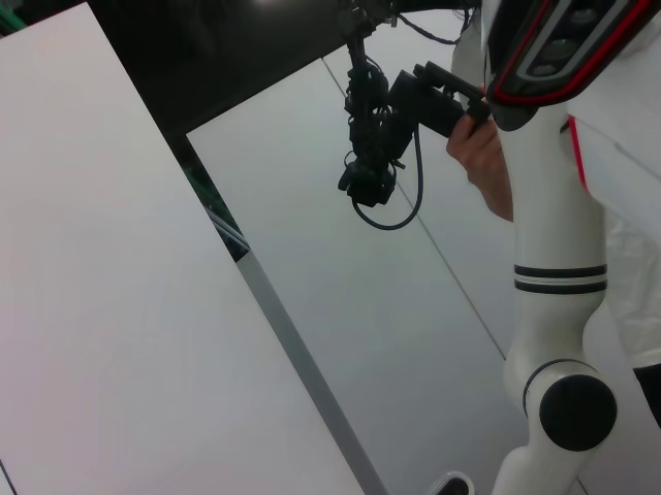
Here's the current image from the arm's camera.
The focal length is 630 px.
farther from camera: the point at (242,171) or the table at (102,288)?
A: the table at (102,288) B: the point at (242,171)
B: the point at (242,171)

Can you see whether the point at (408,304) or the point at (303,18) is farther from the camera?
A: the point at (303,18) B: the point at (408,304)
A: the point at (303,18)

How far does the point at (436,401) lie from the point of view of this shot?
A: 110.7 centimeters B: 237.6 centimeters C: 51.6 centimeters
A: 110.7 centimeters

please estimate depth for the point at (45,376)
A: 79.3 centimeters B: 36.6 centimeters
A: 79.3 centimeters

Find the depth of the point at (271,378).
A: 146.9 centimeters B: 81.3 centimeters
B: 81.3 centimeters

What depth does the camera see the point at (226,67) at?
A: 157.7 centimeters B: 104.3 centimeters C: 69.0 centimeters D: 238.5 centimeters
D: 238.5 centimeters

